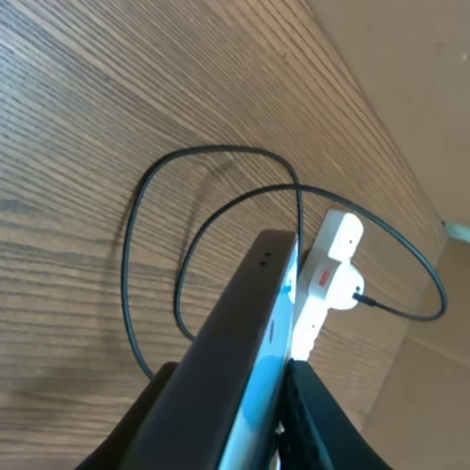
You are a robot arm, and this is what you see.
Q: Guess how far the white plug seen at (332, 281) is from the lens. Roughly is fine.
A: about 45 cm
Q: How far to the side of the end effector does the white plug seen at (332, 281) lie? Roughly is fine.
A: right 12 cm
